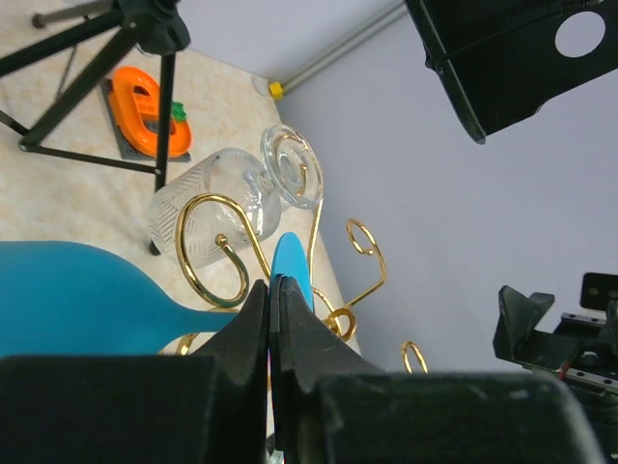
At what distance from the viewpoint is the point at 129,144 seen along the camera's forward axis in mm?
585

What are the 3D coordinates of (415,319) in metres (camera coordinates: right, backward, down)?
(0.233, -0.939, 0.193)

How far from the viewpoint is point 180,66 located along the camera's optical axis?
756mm

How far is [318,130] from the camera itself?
103.0 centimetres

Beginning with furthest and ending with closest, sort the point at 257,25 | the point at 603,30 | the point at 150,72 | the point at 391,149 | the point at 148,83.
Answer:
the point at 391,149, the point at 257,25, the point at 150,72, the point at 148,83, the point at 603,30

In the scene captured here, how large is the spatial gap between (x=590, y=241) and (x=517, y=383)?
2.845 ft

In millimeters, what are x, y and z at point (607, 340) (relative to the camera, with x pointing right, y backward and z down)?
(281, -412, 102)

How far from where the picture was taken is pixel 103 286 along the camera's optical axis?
0.563 ft

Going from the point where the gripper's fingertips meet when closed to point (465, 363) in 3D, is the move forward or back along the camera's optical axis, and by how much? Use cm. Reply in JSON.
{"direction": "back", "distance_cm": 11.4}

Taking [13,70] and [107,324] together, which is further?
[13,70]

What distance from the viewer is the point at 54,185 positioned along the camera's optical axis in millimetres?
478

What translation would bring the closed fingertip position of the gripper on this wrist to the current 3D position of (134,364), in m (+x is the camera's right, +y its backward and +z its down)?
(-0.003, 0.115, -0.008)

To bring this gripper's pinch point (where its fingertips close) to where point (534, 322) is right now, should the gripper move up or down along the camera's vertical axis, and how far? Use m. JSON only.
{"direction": "down", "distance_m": 0.073}

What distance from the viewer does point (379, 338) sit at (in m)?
0.99

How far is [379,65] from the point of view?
940mm

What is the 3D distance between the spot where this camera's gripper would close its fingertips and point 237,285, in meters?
0.55

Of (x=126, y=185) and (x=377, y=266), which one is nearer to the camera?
(x=126, y=185)

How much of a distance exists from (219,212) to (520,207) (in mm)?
716

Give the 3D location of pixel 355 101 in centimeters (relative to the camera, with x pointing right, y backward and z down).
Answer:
(10.6, -97.6, -30.1)

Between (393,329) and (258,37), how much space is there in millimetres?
695

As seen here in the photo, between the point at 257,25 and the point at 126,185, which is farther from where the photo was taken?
the point at 257,25

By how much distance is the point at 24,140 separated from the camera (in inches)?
17.23

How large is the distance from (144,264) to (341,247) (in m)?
0.56

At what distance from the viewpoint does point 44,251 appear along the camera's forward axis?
17.8cm

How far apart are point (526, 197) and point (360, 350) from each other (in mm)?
493

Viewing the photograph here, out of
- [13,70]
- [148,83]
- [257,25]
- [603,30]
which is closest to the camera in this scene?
[603,30]

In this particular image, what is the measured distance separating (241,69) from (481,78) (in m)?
0.78
